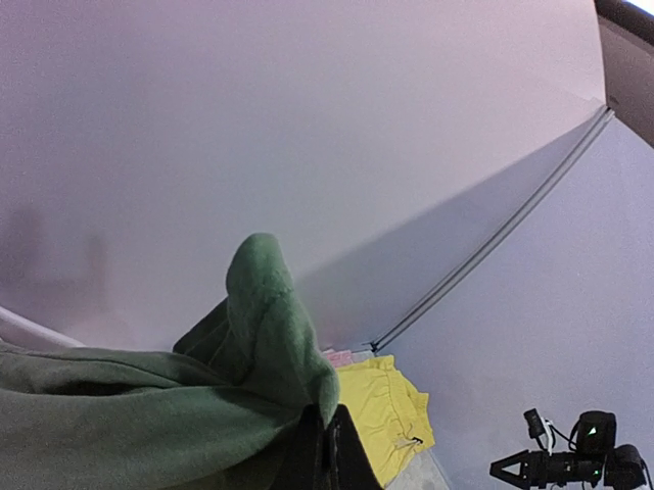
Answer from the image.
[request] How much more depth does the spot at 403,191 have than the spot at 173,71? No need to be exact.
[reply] 267 mm
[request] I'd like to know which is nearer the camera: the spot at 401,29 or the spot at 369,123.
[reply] The spot at 401,29
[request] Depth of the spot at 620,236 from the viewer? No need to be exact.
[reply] 591 mm
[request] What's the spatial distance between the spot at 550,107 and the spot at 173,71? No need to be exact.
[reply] 615 mm
